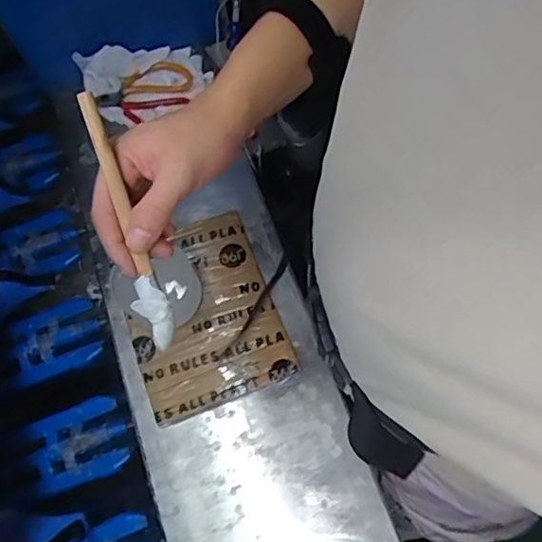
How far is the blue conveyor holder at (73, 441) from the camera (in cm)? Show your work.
Opposite edges: (30, 464), (130, 426)
Real size ≈ 13.2 cm
Apparent size = √((130 - 30)² + (464 - 426)²) = 107 px
Focal length ≈ 590 px
Depth = focal length · real size / apparent size = 590 · 13.2 / 107 = 72.8 cm
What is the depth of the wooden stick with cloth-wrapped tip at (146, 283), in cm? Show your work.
Opposite edges: (77, 94), (169, 345)
Real size ≈ 18.2 cm
Apparent size = √((169 - 77)² + (345 - 94)²) = 267 px
Depth = focal length · real size / apparent size = 590 · 18.2 / 267 = 40.2 cm
